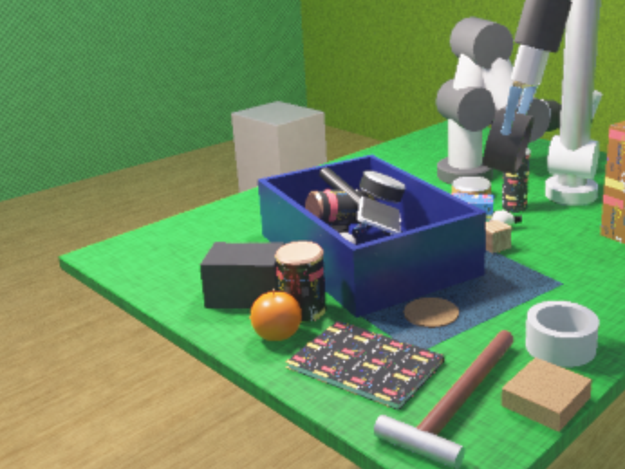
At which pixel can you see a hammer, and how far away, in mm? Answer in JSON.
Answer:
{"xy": [445, 412], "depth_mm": 915}

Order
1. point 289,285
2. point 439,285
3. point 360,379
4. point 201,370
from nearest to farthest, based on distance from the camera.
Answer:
1. point 360,379
2. point 289,285
3. point 439,285
4. point 201,370

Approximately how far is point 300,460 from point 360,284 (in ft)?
3.830

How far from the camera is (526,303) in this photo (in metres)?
1.177

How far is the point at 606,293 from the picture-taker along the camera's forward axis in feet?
3.903

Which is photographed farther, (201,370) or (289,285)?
(201,370)

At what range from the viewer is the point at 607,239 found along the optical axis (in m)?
1.372

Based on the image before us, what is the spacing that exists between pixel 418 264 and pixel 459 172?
0.526m

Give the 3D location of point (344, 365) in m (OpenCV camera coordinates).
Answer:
(0.045, 0.183, 1.044)

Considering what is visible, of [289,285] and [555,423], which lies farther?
[289,285]

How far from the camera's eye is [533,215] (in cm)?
149.4

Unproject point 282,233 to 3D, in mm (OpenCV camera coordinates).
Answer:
(-55, -2, 1383)

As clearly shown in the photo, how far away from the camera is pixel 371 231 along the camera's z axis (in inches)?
57.62

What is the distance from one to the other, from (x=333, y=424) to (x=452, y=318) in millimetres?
296

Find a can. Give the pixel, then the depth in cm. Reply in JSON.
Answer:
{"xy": [515, 188], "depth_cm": 148.4}

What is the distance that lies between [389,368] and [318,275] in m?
0.200

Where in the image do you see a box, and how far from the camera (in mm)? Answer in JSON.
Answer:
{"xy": [239, 273], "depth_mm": 1202}

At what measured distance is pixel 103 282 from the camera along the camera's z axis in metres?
1.351

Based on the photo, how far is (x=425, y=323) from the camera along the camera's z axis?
3.729ft

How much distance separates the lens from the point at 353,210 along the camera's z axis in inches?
53.79
